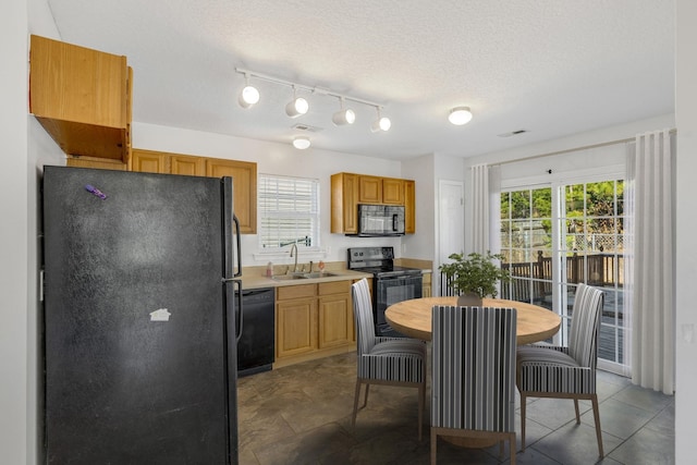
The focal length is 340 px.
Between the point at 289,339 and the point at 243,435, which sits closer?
the point at 243,435

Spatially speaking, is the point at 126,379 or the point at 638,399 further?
the point at 638,399

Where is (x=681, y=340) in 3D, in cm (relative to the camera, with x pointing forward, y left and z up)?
(105, -102, -33)

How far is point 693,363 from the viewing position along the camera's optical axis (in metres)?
1.02

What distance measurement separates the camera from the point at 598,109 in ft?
9.61

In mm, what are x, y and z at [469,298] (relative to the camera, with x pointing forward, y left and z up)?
(2529, -899, -492)

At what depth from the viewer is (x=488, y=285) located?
8.02ft

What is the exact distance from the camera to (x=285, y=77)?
2.33 meters

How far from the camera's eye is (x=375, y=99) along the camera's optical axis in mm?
2729

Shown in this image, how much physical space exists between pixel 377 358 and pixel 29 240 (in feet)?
6.32

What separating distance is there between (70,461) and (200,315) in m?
0.72

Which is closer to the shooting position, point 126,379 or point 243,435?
point 126,379

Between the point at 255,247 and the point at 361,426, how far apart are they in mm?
2232

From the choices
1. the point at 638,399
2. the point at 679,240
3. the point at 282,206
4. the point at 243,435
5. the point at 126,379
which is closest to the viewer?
the point at 679,240

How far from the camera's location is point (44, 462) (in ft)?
4.66

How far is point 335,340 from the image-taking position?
12.6 ft

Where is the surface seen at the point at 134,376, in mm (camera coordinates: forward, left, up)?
(1478, 925, -621)

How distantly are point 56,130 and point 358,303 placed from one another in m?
1.99

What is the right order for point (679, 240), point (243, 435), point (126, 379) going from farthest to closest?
point (243, 435), point (126, 379), point (679, 240)

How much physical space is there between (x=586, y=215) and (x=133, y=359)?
4157 mm

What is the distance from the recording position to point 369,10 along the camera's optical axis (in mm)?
1628

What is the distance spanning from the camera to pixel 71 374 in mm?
1372

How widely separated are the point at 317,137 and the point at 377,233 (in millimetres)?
1442
